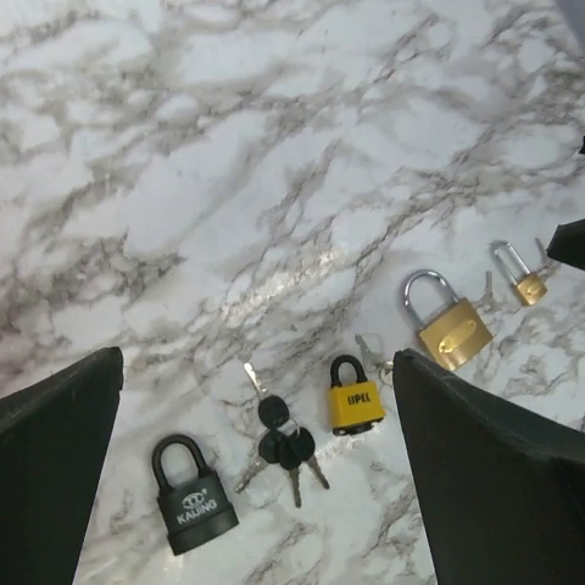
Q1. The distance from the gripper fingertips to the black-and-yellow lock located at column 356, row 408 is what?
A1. 11.5in.

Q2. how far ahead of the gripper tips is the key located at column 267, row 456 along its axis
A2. 3.2in.

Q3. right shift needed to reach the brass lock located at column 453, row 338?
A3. Yes.

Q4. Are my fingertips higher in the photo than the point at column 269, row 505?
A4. Yes.

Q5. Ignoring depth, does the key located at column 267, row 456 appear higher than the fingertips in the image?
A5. No.

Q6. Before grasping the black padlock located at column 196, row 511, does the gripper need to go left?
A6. Yes.

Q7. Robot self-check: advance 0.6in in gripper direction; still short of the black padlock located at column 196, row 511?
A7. Yes.

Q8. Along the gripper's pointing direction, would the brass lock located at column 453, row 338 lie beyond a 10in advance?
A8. No.

